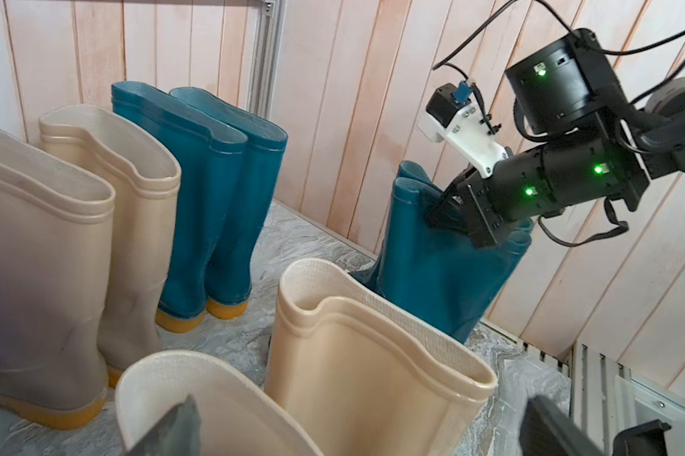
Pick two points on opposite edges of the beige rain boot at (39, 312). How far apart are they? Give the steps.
Physical size: about 26.9 cm
Opposite edges: (14, 137), (57, 428)
Size in pixels = sqrt((57 - 14)^2 + (428 - 137)^2) = 294 px
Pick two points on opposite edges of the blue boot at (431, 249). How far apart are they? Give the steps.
Physical size: about 14.4 cm
Opposite edges: (387, 227), (503, 285)
Size in pixels = sqrt((503 - 387)^2 + (285 - 227)^2) = 130 px
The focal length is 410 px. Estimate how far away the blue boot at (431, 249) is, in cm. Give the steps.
Distance = focal length * physical size / size in pixels = 410 * 14.4 / 130 = 45.4 cm
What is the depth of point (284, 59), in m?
0.809
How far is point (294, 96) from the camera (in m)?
0.827
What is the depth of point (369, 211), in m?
0.832
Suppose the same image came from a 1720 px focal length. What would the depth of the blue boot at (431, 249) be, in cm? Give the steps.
Distance = focal length * physical size / size in pixels = 1720 * 14.4 / 130 = 190.5 cm
